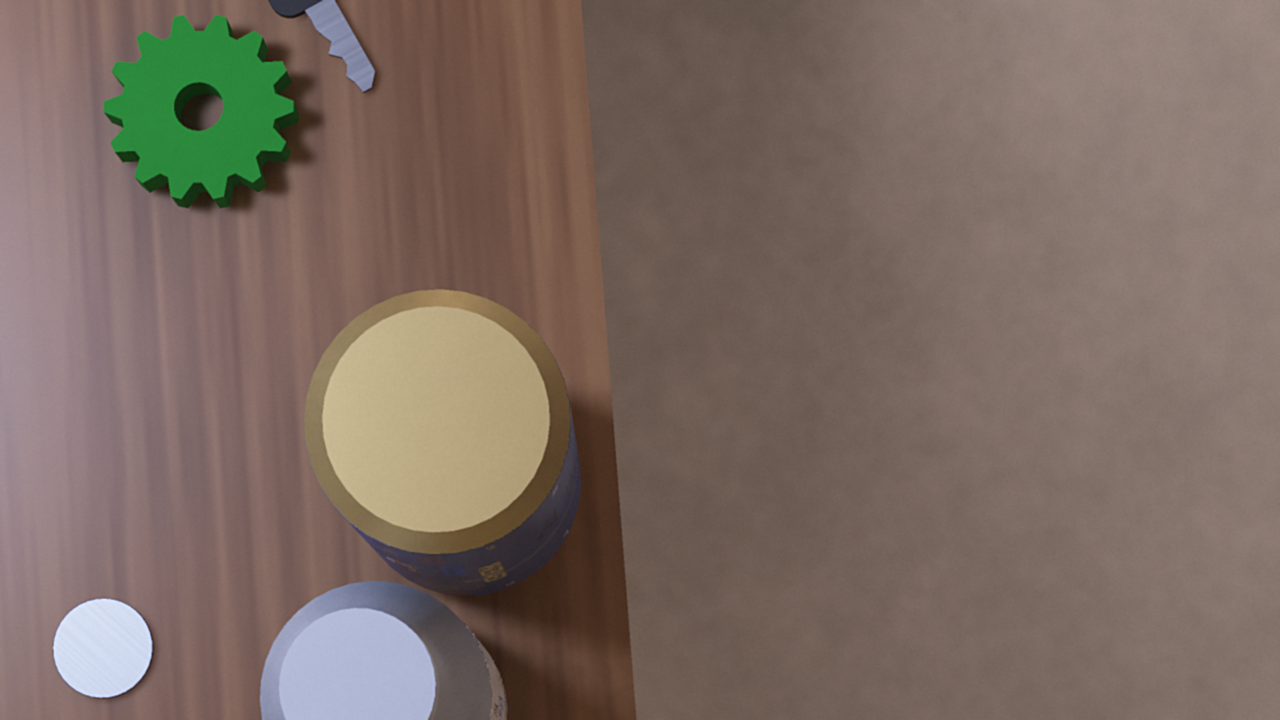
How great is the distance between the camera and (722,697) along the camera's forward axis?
5.390ft

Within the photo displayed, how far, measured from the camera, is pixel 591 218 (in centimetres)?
85.2

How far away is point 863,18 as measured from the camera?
1.684m

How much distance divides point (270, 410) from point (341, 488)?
14.0cm

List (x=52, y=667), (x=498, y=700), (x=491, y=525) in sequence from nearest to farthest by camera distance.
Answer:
(x=491, y=525)
(x=498, y=700)
(x=52, y=667)

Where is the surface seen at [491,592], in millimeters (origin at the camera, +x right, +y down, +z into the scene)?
(-34, 54, 834)

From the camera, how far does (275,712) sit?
0.723 metres

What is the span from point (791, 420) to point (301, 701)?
980 mm

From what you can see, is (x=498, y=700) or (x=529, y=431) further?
(x=498, y=700)

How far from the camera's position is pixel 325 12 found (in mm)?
856

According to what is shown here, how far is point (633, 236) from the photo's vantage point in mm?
1671

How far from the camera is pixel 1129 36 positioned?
1.683m

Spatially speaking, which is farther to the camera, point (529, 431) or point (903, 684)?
point (903, 684)

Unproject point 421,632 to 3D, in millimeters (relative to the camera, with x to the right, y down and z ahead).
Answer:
(-43, 54, 715)

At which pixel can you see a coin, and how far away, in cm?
(103,648), 83.7 cm

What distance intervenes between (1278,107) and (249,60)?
92.2 cm

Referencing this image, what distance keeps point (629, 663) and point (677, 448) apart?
820 mm

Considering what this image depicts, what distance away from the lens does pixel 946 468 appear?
1.656m
